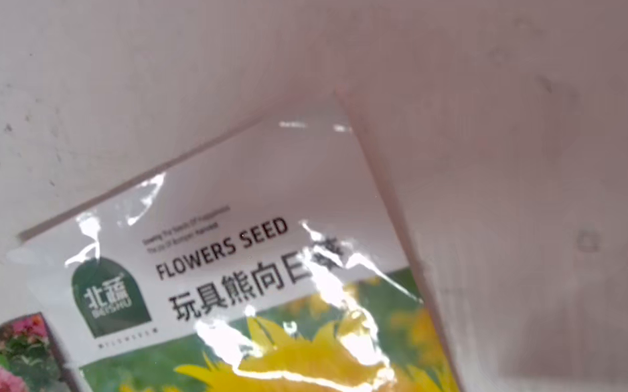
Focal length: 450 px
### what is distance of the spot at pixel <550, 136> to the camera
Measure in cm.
Approximately 9.9 cm.

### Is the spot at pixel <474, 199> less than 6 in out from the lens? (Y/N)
Y

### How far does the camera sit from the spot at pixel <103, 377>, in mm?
Estimated at 144 mm.

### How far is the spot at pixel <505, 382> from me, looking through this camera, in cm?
11.6 cm.

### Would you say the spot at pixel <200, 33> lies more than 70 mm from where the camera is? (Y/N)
Y

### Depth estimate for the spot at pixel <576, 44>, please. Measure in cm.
Its depth is about 9.3 cm.

